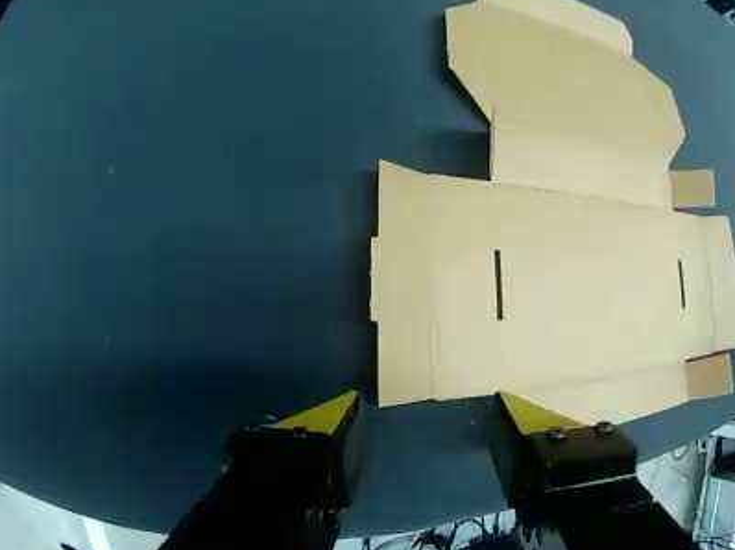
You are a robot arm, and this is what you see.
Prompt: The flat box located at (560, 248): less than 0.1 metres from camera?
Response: No

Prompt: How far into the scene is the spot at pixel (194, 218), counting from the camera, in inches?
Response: 8.5 inches

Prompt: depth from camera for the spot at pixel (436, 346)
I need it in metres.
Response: 0.225 metres

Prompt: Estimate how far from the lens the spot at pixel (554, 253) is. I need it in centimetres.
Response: 24.6 centimetres

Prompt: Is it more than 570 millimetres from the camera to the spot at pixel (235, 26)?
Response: No

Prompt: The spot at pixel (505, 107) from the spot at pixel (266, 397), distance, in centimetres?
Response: 25.1 centimetres

